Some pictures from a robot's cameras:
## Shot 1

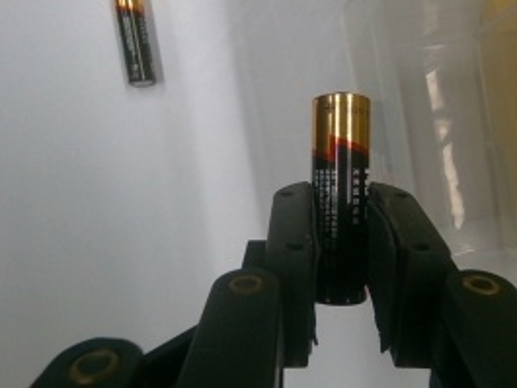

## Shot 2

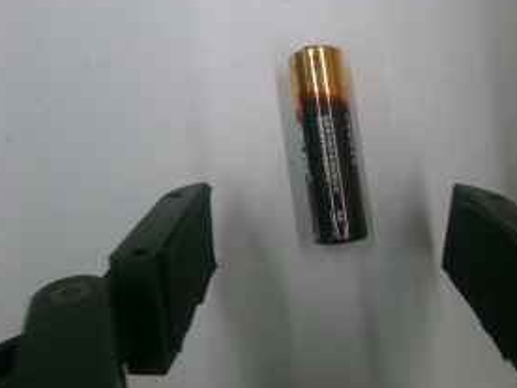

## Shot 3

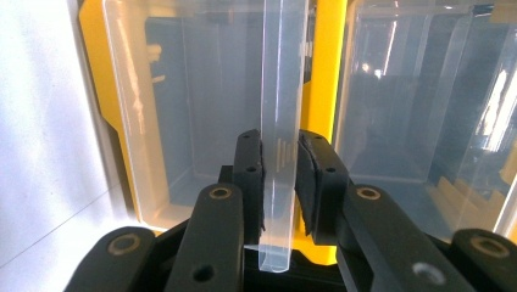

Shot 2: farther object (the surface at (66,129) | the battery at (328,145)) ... The surface at (66,129).
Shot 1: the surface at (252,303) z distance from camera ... 7 centimeters.
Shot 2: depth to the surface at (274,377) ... 11 centimeters.
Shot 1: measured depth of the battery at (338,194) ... 10 centimeters.
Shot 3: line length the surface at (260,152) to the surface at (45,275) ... 11 centimeters.
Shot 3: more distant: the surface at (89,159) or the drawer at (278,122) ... The surface at (89,159).
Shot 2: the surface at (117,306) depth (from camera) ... 7 centimeters.
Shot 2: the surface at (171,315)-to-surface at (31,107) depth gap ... 5 centimeters.
